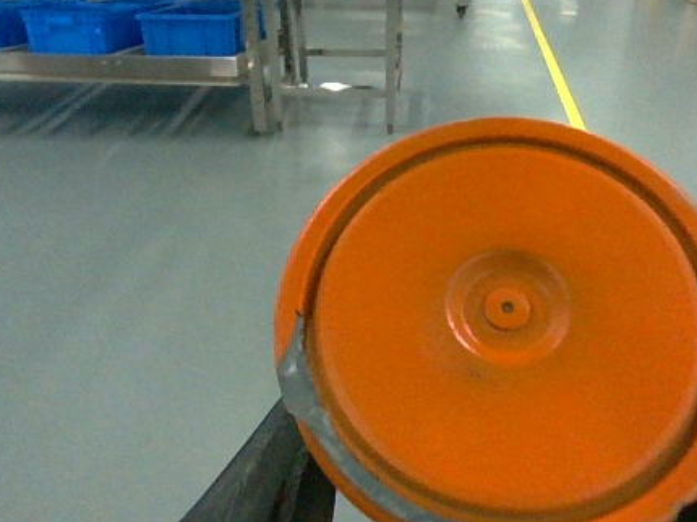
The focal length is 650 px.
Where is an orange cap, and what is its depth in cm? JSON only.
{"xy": [529, 342], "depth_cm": 6.9}
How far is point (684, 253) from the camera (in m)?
0.067
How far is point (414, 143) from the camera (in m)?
0.070
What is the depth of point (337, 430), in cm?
6.8
